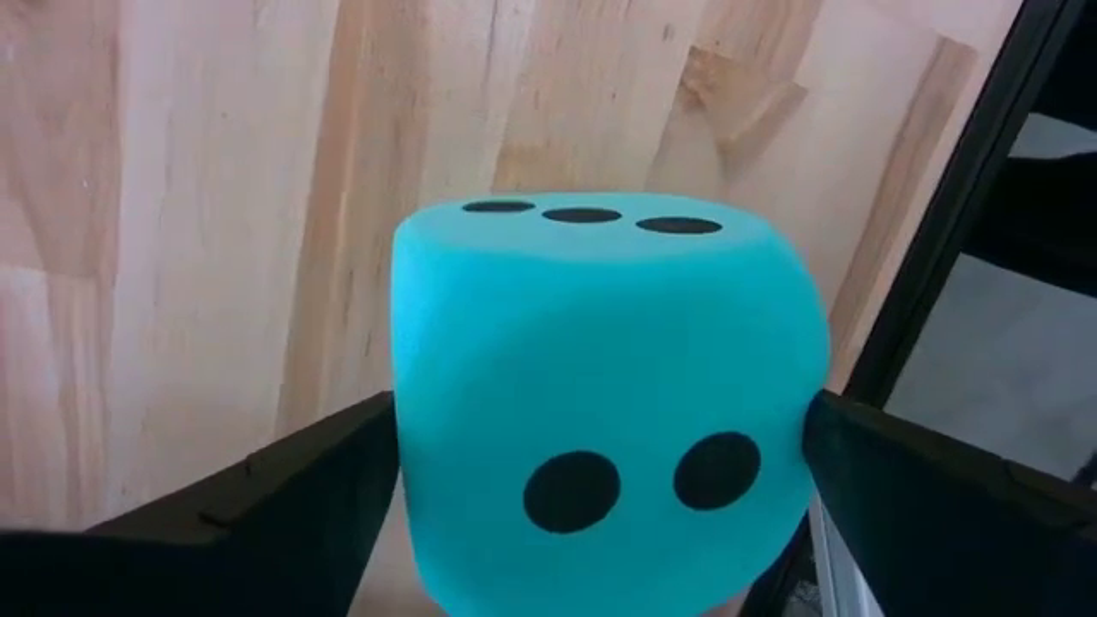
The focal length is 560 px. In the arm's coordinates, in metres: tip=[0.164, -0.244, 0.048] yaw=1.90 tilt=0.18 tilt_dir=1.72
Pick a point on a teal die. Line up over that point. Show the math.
Teal die: pixel (592, 326)
Going straight down, the gripper lands at: (604, 409)
Offset right in the image ≈ -0.009 m
Offset up in the image ≈ 0.027 m
Image right, in the arm's axes = (cos(yaw), sin(yaw)) = (cos(1.90), sin(1.90)) = (-0.323, 0.946)
Image up, in the arm's axes = (-sin(yaw), cos(yaw)) = (-0.946, -0.323)
Move = offset right × image right + offset up × image up = -0.009 × (-0.323, 0.946) + 0.027 × (-0.946, -0.323) = (-0.023, -0.017) m
Goal = tip + move = (0.164, -0.244) + (-0.023, -0.017) = (0.141, -0.261) m
Length of the move = √((-0.023)² + (-0.017)²) = 0.029 m
Lined up before moving (within 0.02 m)? 0.029 ≥ 0.02, so no
